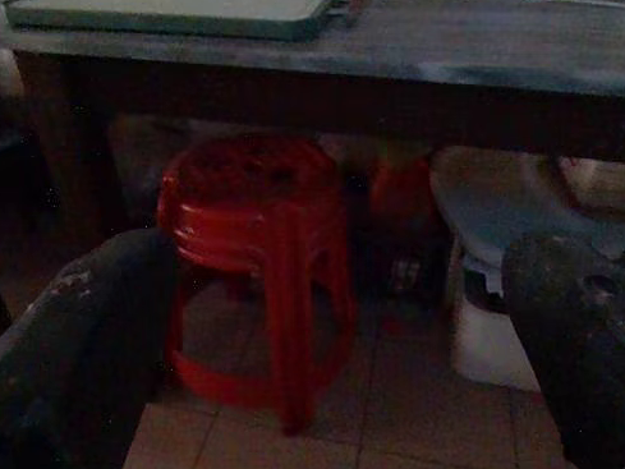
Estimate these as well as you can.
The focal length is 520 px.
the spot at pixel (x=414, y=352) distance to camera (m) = 1.06
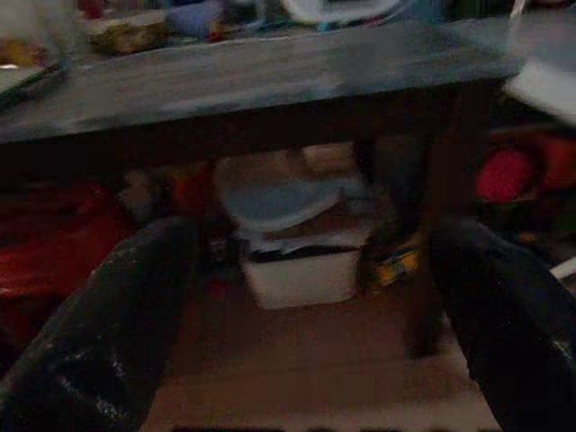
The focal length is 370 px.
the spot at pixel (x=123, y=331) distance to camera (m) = 0.06
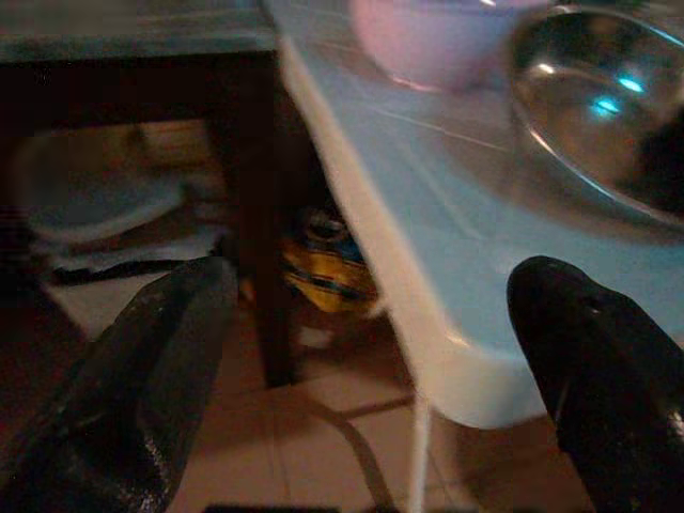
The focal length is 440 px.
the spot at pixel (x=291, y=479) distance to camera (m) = 0.76
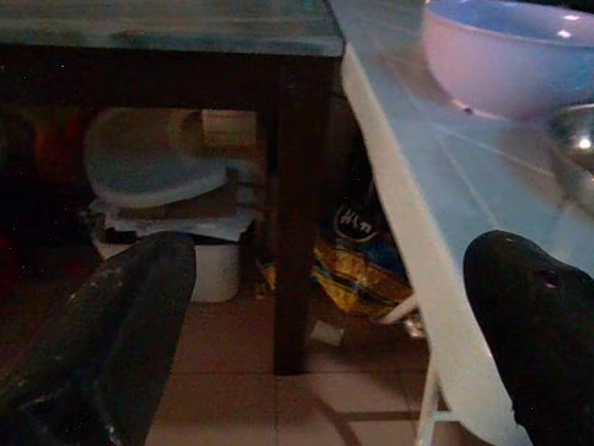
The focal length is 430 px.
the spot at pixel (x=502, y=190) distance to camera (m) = 0.24
